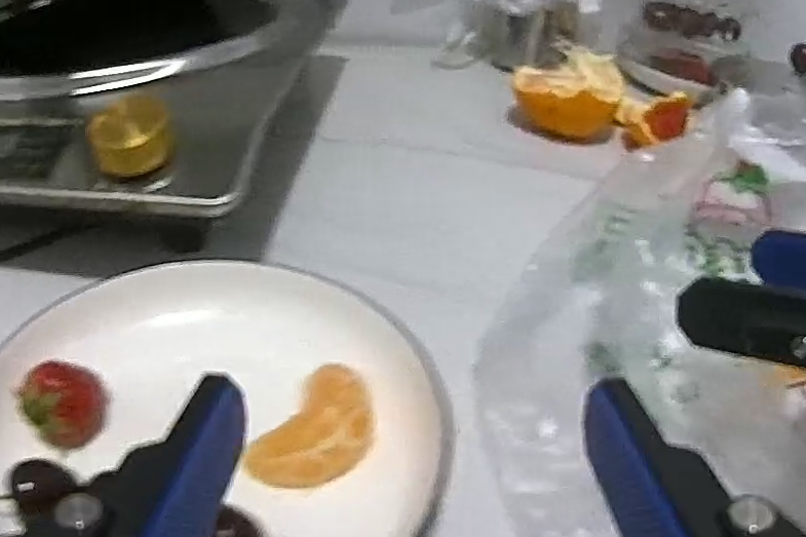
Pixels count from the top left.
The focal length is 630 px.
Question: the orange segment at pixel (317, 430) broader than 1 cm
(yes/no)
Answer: Yes

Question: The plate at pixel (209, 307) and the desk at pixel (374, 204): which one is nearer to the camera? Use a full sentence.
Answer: Between the desk at pixel (374, 204) and the plate at pixel (209, 307), the nearer to the camera turns out to be the plate.

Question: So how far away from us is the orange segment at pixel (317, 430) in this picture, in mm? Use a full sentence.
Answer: The distance between the lens and the orange segment at pixel (317, 430) is 207 mm.

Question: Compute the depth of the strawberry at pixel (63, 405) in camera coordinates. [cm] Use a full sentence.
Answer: In this image, the depth of the strawberry at pixel (63, 405) is roughly 20.0 cm.

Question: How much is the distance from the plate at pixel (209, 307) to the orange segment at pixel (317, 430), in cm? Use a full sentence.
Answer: Between the plate at pixel (209, 307) and the orange segment at pixel (317, 430), the distance is 9.2 cm.

